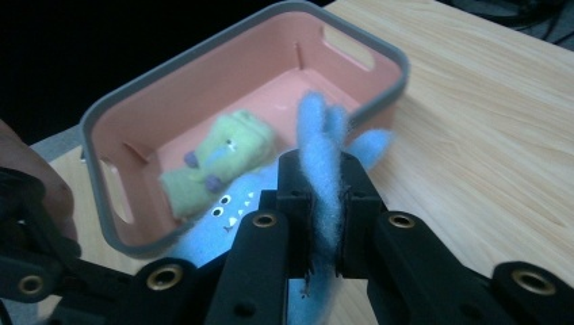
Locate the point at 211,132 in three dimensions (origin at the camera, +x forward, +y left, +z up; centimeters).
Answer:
(29.1, 7.4, 3.0)

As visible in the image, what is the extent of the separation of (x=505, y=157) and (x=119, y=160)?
1.228ft

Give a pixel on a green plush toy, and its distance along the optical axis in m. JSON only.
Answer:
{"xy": [221, 159], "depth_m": 0.272}

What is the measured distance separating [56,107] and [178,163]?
2.642 feet

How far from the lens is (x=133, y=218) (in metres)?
0.250

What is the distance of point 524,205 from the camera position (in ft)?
0.788

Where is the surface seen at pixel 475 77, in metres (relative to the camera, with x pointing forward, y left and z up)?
(0.327, -0.212, 0.094)

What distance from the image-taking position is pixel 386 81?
27.3 centimetres

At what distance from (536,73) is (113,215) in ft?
1.411

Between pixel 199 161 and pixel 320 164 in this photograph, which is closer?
pixel 320 164

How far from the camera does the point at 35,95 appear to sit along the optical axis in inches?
33.32

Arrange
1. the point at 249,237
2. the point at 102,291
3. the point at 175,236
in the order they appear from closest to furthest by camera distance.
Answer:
the point at 249,237, the point at 102,291, the point at 175,236

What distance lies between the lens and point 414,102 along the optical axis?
32.5 centimetres

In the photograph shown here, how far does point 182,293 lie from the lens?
0.171ft

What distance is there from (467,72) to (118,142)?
0.395 metres

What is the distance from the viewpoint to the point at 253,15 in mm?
326

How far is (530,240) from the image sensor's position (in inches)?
8.86

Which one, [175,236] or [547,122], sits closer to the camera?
[175,236]
